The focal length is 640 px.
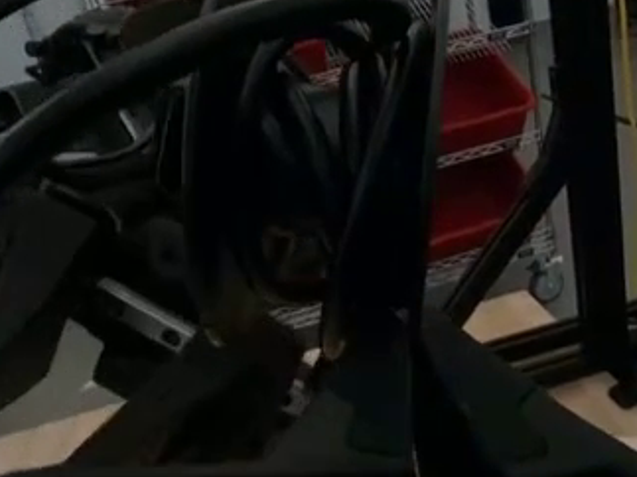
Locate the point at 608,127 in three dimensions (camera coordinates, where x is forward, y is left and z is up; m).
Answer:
(0.497, -0.234, 0.090)

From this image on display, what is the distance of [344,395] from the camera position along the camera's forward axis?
2.86 inches

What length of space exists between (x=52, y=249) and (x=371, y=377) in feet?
0.56

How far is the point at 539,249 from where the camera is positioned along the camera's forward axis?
197.4 centimetres

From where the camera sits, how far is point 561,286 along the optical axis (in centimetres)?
200.5

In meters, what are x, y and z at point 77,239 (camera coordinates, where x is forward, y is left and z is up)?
(0.219, 0.080, 0.000)

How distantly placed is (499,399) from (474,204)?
1.91 metres

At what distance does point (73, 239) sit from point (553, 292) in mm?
1975

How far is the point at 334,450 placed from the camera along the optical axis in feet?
0.20

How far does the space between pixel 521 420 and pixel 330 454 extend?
21 millimetres

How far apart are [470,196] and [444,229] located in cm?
13.8

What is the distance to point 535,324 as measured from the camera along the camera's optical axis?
2.209 ft

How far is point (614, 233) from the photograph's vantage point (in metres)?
0.54

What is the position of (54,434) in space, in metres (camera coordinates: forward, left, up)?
(0.722, 0.289, -0.215)

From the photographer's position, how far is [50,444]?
0.70 meters

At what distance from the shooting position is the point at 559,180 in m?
0.52

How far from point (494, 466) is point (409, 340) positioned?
3.1 centimetres

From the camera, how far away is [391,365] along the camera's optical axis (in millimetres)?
81
